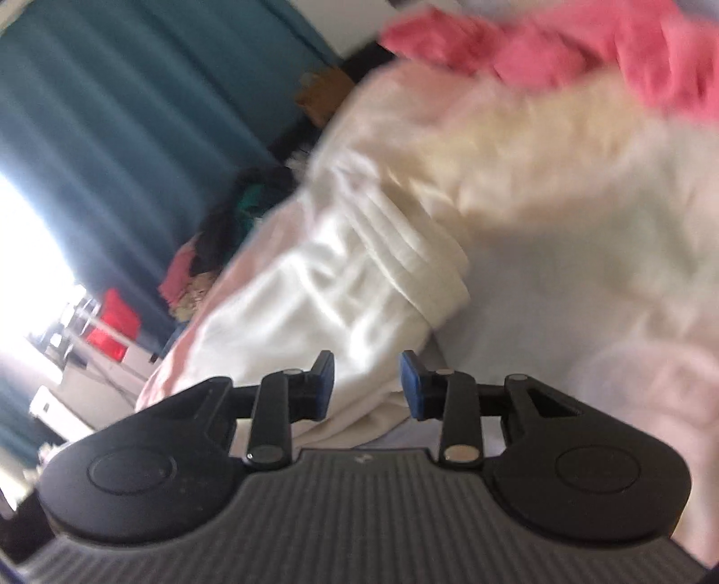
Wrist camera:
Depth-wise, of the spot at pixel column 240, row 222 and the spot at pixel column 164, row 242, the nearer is the spot at pixel column 240, row 222.
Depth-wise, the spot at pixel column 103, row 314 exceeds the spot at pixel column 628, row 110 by 756 millimeters.
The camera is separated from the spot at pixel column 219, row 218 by 1201 millimeters.
